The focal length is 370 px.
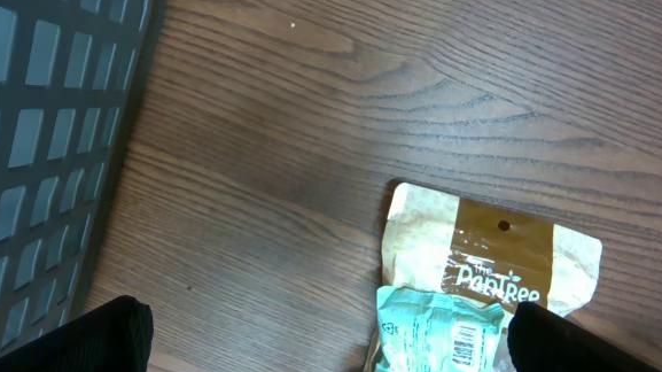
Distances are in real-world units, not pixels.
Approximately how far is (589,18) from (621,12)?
0.065 feet

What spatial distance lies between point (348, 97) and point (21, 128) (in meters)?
0.18

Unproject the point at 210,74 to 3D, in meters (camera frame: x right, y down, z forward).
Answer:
(-0.086, -0.080, 0.264)

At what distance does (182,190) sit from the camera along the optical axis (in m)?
0.28

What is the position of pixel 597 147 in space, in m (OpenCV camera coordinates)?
(0.185, -0.027, 0.259)

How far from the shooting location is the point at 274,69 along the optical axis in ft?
0.86

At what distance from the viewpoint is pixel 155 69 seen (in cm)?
26.5

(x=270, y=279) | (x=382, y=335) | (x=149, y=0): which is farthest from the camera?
(x=270, y=279)

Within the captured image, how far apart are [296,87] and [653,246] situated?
0.28 meters

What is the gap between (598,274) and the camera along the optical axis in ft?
0.90

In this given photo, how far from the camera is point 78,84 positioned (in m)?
0.17

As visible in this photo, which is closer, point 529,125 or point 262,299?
point 529,125

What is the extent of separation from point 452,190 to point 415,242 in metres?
0.05

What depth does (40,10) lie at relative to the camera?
0.14 meters

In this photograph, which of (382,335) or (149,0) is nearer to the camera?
(149,0)

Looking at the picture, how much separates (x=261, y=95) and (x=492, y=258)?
192 millimetres

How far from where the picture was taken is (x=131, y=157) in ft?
0.91

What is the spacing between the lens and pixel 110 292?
0.977 feet

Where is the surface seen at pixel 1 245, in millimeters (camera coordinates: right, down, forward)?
(-146, 26, 161)

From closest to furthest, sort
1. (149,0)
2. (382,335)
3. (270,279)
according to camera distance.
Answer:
(149,0) → (382,335) → (270,279)

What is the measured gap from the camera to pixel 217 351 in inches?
11.90

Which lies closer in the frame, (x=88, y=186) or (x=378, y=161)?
(x=88, y=186)

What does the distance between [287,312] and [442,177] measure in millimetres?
158
